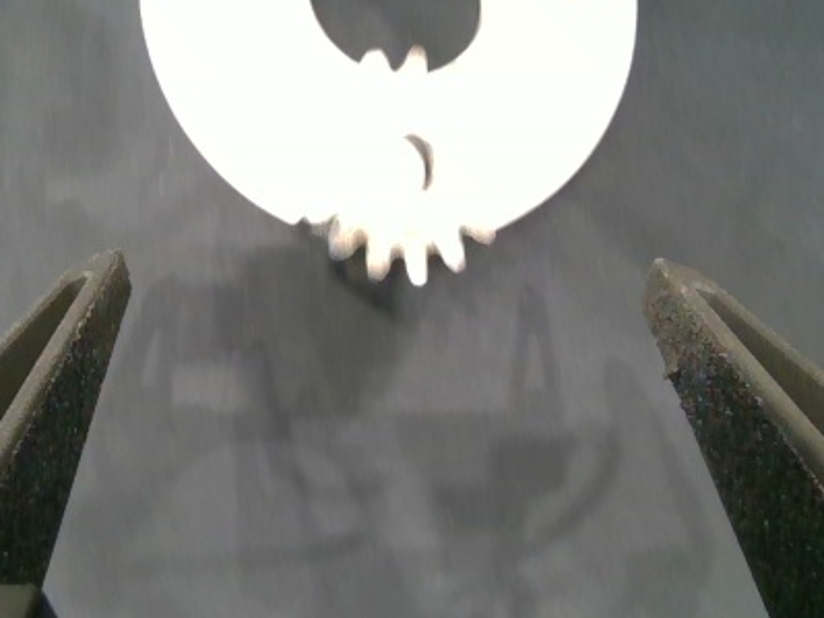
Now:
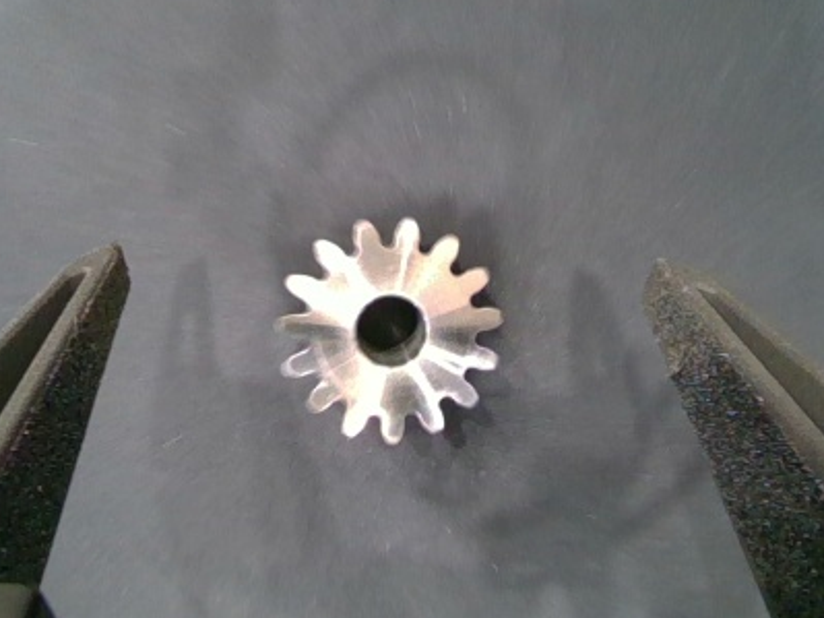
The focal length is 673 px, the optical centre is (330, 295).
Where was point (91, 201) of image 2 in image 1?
out of view
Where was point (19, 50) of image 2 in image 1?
out of view
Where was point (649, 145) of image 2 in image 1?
[135, 397]
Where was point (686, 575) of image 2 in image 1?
out of view
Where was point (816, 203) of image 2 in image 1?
[305, 409]
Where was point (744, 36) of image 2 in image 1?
[196, 278]
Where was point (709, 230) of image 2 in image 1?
[214, 459]
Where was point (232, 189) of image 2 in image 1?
out of view
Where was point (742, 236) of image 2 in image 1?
[246, 457]
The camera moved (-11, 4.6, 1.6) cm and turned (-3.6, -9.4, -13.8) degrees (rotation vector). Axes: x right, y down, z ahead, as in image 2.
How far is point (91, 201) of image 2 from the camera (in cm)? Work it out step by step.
In image 1: out of view, so can't triangulate
Depth ≈ 18.0 cm
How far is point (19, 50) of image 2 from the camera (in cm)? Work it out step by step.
In image 1: out of view, so can't triangulate
Depth ≈ 17.7 cm
